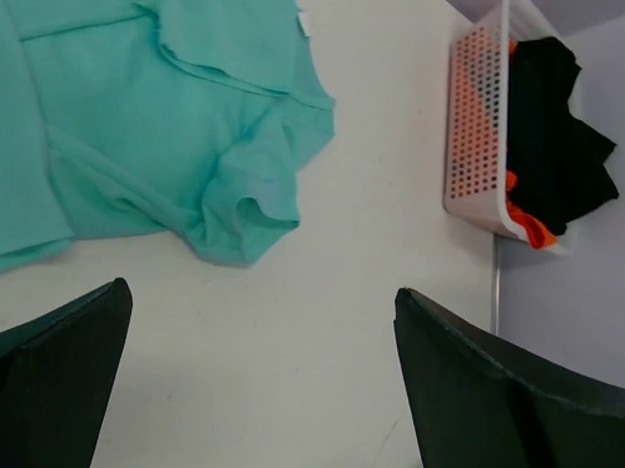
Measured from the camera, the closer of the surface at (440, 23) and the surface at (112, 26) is the surface at (112, 26).
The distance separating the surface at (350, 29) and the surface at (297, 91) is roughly 139 millimetres.
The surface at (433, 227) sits 705 millimetres from the camera.
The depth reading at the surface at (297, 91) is 536 millimetres.
